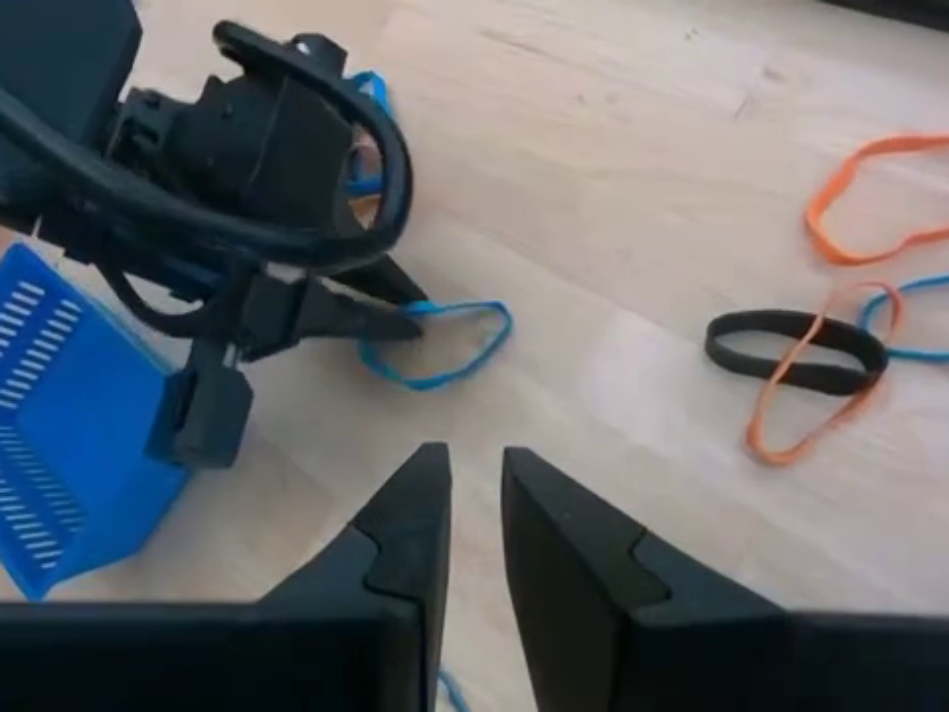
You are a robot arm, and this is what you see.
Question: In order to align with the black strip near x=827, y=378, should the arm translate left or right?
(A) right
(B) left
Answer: (A) right

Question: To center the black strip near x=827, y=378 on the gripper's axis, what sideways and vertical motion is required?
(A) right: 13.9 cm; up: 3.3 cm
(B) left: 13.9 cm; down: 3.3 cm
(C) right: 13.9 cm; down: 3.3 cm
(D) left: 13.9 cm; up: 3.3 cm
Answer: (C) right: 13.9 cm; down: 3.3 cm

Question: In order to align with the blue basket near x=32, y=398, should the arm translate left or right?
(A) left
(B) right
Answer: (A) left

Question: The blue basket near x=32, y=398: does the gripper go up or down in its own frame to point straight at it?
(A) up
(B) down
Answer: (B) down

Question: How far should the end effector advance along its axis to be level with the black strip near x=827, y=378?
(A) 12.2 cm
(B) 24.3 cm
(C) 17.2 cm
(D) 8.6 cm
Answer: (A) 12.2 cm

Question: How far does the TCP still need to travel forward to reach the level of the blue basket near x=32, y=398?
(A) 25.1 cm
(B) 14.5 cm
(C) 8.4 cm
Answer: (A) 25.1 cm

